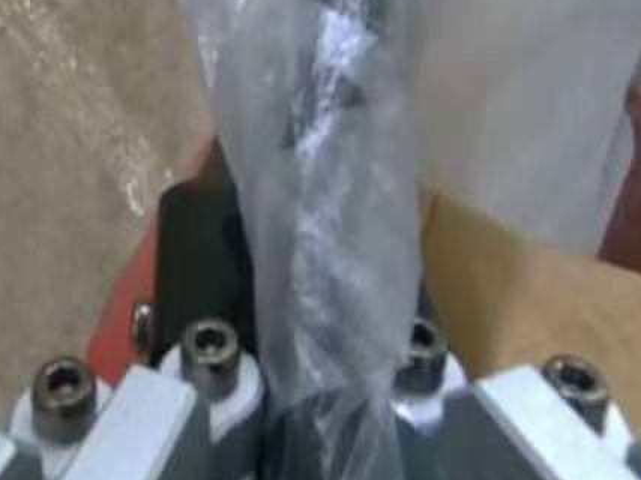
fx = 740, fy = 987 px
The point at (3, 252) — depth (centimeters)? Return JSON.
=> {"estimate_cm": 46.6}
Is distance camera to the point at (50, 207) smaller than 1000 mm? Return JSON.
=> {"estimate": true}
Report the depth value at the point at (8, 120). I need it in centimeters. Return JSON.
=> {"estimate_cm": 49.7}
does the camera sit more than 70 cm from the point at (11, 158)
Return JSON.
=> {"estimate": false}
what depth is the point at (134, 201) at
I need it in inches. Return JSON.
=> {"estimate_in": 20.5}
